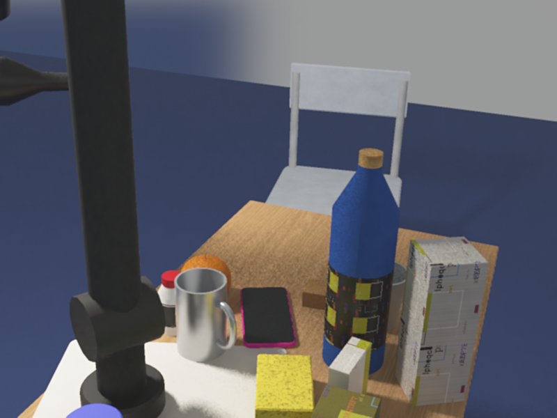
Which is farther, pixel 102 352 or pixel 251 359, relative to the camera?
pixel 251 359

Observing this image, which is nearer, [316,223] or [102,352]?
[102,352]

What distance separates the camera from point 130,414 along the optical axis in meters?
0.837

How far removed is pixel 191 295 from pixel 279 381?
16.4 cm

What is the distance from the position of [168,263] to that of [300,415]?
2080 millimetres

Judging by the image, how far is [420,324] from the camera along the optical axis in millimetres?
866

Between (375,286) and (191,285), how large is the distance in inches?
10.60

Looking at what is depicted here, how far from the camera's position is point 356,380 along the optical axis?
87.1 cm

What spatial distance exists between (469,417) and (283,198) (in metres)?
0.904

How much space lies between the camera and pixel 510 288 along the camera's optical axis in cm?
276.7

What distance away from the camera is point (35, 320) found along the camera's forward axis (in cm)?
246.7

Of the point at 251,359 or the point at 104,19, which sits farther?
the point at 251,359

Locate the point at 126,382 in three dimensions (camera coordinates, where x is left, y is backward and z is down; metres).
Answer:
(0.183, -0.843, 0.209)

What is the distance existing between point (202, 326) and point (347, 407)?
0.251m

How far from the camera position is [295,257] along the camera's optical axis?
50.01 inches

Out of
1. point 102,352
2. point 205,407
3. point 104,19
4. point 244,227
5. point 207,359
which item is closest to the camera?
point 104,19

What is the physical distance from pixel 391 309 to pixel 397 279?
0.057 meters

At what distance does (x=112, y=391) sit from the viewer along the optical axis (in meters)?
0.846

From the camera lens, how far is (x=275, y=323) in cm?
105.9

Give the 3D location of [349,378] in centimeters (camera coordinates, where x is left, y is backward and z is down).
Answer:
(-8.6, -84.1, 20.4)

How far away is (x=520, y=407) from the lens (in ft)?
6.959

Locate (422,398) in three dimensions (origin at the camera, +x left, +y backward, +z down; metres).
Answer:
(-0.186, -0.906, 0.246)

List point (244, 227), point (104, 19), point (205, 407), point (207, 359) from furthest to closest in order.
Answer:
point (244, 227), point (207, 359), point (205, 407), point (104, 19)
